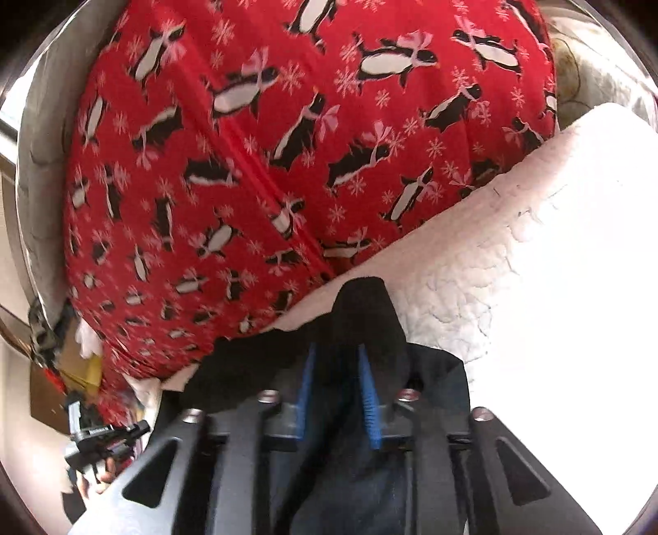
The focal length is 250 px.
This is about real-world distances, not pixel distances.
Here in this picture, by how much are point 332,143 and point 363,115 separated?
0.036 meters

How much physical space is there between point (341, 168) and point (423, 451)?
0.208m

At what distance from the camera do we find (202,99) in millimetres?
143

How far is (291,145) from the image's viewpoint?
186 millimetres

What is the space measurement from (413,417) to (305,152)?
0.199 m

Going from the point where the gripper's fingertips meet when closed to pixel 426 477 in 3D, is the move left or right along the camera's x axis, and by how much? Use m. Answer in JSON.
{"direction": "right", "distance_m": 0.021}

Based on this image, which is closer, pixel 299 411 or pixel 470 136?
pixel 299 411

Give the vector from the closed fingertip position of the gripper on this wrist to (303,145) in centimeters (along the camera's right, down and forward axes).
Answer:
(-2.3, -14.4, 5.9)

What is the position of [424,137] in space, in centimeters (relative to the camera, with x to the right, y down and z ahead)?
(8.2, -12.2, 18.6)

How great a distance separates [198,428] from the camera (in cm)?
5.7

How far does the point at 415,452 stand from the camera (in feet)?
0.164

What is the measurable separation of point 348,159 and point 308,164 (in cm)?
3.5

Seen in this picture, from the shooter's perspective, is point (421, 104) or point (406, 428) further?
point (421, 104)

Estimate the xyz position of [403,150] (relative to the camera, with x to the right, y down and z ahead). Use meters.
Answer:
(0.064, -0.111, 0.195)

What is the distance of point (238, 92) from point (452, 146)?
0.188 metres

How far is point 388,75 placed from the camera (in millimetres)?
146

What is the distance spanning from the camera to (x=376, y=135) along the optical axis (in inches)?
7.34

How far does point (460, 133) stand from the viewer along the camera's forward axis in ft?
0.587

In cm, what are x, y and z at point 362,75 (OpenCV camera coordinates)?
(2.5, -15.4, 14.7)

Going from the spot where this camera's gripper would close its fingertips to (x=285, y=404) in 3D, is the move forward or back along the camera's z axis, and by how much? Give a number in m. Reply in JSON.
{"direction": "back", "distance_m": 0.053}

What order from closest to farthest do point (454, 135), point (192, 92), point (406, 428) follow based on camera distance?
point (406, 428)
point (192, 92)
point (454, 135)

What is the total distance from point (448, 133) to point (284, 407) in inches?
9.17

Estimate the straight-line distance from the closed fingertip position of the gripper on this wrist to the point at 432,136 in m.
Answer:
0.192

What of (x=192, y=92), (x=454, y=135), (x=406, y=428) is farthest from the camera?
(x=454, y=135)

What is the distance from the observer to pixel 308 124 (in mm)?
177

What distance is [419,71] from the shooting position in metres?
0.140

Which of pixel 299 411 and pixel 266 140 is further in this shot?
pixel 266 140
